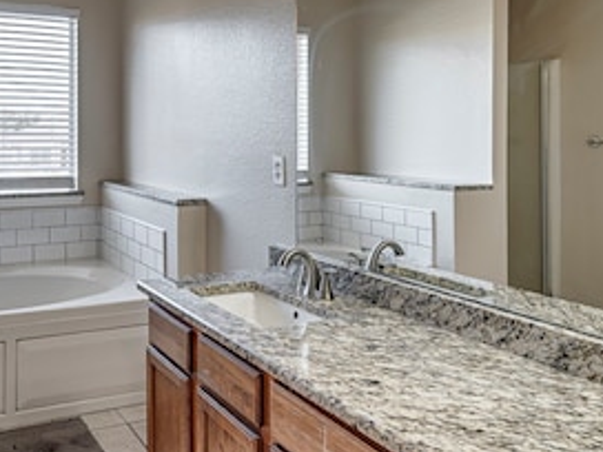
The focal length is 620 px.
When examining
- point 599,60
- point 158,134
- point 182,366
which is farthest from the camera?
point 158,134

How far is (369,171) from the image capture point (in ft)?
7.14

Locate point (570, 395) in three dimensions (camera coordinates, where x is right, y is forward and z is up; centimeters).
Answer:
(50, 144, -32)

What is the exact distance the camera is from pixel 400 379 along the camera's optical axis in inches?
57.4

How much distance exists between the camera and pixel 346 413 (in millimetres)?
1297

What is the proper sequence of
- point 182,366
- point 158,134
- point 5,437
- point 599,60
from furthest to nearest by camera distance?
point 158,134 > point 5,437 > point 182,366 > point 599,60

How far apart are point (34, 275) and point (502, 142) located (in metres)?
2.82

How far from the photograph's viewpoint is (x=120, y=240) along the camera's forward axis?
3702 millimetres

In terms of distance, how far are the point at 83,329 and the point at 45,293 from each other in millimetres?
804

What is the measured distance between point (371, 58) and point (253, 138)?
2.41ft

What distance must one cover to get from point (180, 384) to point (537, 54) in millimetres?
1343

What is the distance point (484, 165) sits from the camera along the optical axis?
1.82 meters

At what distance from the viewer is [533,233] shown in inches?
68.6

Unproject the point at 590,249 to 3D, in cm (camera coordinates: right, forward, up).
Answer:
(64, 166, -4)

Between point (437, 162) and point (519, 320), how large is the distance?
49 cm

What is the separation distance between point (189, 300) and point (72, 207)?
2210mm

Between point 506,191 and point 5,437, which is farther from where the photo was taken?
point 5,437

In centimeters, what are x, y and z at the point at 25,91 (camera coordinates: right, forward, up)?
(-175, 362, 84)

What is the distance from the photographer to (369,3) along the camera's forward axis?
2.13 meters

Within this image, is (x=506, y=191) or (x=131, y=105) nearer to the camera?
(x=506, y=191)

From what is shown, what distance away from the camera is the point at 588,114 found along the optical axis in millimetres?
1619

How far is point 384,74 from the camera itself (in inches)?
82.9

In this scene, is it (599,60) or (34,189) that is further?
(34,189)
